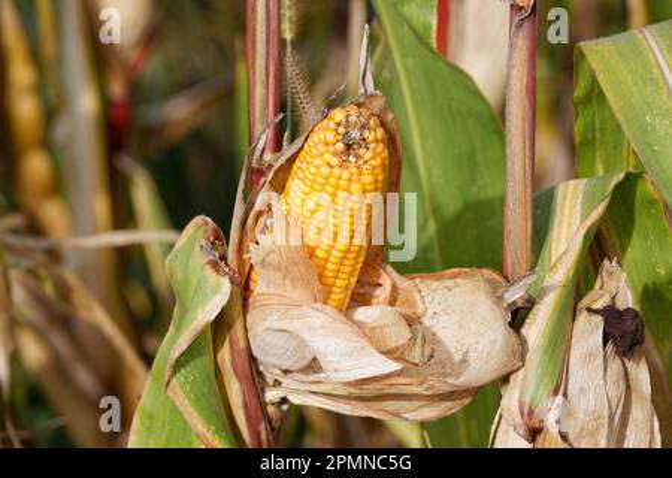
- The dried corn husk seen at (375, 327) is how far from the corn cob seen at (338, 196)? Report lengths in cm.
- Roughly 10.3 cm.
